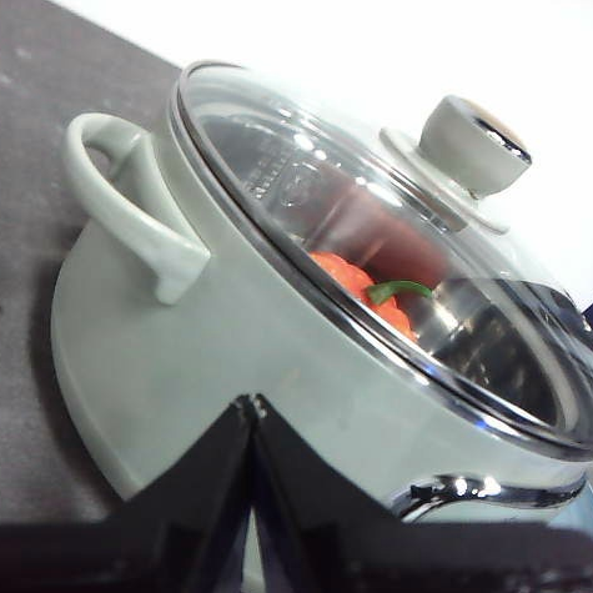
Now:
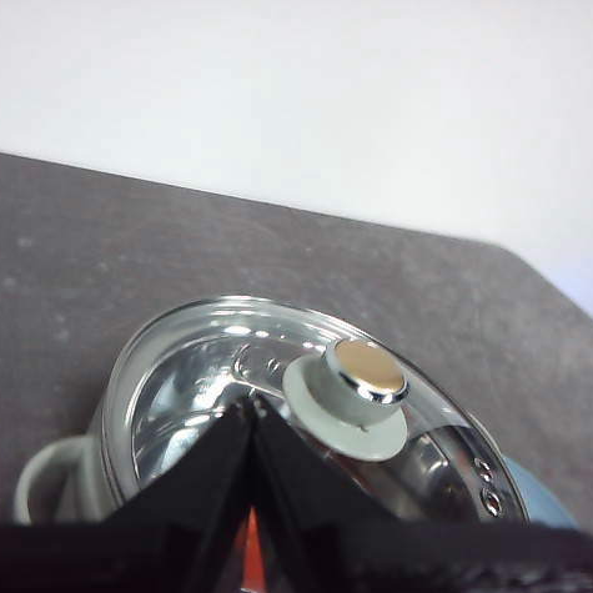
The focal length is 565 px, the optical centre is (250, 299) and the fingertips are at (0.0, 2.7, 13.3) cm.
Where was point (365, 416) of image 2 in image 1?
[487, 168]
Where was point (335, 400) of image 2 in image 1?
[454, 142]
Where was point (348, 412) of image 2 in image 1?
[469, 159]
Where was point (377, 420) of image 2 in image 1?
[495, 185]
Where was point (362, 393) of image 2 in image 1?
[493, 135]
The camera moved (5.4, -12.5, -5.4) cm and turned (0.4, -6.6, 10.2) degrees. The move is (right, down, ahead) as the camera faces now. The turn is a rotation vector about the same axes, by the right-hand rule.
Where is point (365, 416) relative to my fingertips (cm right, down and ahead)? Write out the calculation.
Same point in image 1: (487, 168)
Lens distortion: small
With the camera's turn undone = (487, 168) rotated by (-0.4, 6.6, -10.2) degrees = (538, 117)
Parallax in y = 117 - 416 = -299 px
Pixels from centre = 117 - 299 = -182 px
Depth = (focal length * move down - pixels from centre * move ahead) / parallax = (565 * (-12.5) - (-182) * (-5.4)) / (-299) = (-7062.5 - 982.8) / (-299) = -8045.3 / (-299) = 26.9 cm
Right of the camera = (x - centre x) * depth / focal length = (365 - 250) * 26.9 / 565 = 5.5 cm
Down from the camera = (y - centre y) * depth / focal length = (416 - 299) * 26.9 / 565 = 5.6 cm
Offset = (right, down, depth) - fingertips = (5.5, 5.6, 26.9) - (0.0, 2.7, 13.3) = (5.5, 2.9, 13.6) cm
Is that point where the fingertips would close? no
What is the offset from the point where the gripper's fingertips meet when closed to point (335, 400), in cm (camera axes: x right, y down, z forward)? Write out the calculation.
Same point in image 1: (454, 142)
Lens distortion: small
With the camera's turn undone = (454, 142) rotated by (-0.4, 6.6, -10.2) degrees = (497, 98)
Parallax in y = 98 - 400 = -302 px
Pixels from centre = 98 - 299 = -201 px
Depth = (focal length * move down - pixels from centre * move ahead) / parallax = (565 * (-12.5) - (-201) * (-5.4)) / (-302) = (-7062.5 - 1085.4) / (-302) = -8147.9 / (-302) = 27.0 cm
Right of the camera = (x - centre x) * depth / focal length = (335 - 250) * 27.0 / 565 = 4.1 cm
Down from the camera = (y - centre y) * depth / focal length = (400 - 299) * 27.0 / 565 = 4.8 cm
Offset = (right, down, depth) - fingertips = (4.1, 4.8, 27.0) - (0.0, 2.7, 13.3) = (4.1, 2.1, 13.7) cm
Is that point where the fingertips would close? no
